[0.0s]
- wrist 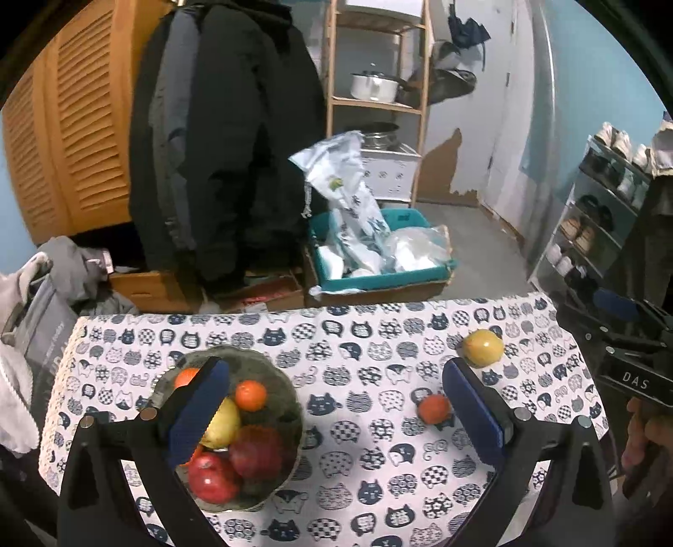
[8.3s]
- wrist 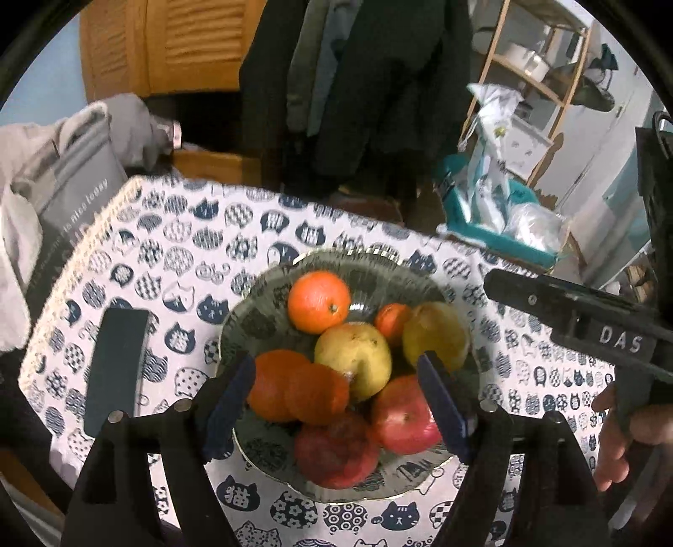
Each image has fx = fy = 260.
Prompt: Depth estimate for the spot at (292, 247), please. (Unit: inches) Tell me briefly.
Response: I'd estimate 12.2 inches.

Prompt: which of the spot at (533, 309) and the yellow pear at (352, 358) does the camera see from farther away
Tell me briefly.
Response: The yellow pear at (352, 358), I'd say.

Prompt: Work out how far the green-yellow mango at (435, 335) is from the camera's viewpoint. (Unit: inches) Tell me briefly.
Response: The camera is 7.7 inches from the green-yellow mango at (435, 335).

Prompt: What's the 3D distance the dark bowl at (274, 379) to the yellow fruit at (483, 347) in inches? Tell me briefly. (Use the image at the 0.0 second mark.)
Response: Best guess: 13.2 inches.

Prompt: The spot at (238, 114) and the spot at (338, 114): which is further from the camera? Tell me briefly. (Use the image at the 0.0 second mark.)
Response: That's the spot at (338, 114).

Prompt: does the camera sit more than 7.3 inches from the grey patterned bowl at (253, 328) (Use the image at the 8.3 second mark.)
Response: yes

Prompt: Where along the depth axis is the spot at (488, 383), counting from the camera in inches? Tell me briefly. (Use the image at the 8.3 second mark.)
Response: 9.5 inches from the camera.

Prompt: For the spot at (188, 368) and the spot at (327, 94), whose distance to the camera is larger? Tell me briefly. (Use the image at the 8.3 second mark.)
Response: The spot at (327, 94) lies farther out.

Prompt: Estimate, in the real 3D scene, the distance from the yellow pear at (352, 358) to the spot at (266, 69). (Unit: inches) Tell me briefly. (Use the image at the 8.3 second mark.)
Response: They're about 20.2 inches apart.

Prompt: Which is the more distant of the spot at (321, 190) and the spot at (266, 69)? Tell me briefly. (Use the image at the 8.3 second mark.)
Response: It's the spot at (321, 190).

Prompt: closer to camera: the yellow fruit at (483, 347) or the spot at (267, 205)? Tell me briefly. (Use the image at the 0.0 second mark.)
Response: It's the yellow fruit at (483, 347).

